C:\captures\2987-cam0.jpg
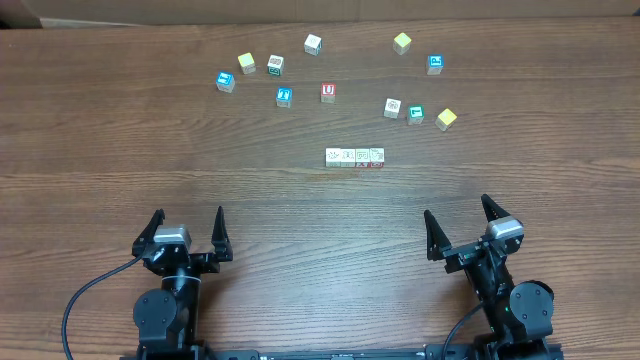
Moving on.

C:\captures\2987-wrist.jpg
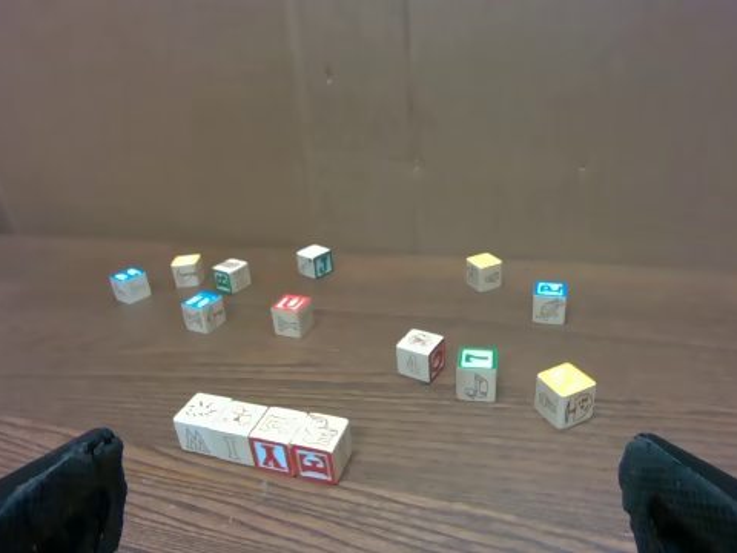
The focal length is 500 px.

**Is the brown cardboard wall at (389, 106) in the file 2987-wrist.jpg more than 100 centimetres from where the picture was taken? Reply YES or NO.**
NO

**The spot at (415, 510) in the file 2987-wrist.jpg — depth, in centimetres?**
~29.8 centimetres

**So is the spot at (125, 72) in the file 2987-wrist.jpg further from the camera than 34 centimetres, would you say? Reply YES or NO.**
YES

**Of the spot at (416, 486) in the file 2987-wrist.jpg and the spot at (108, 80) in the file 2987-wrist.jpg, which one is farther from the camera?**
The spot at (108, 80) in the file 2987-wrist.jpg

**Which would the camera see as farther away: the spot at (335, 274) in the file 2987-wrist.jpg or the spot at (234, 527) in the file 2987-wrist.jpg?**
The spot at (335, 274) in the file 2987-wrist.jpg

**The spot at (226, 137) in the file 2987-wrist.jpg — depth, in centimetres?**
~67.5 centimetres

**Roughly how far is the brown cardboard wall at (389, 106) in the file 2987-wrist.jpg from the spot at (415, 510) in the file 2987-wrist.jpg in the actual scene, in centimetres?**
~44.1 centimetres

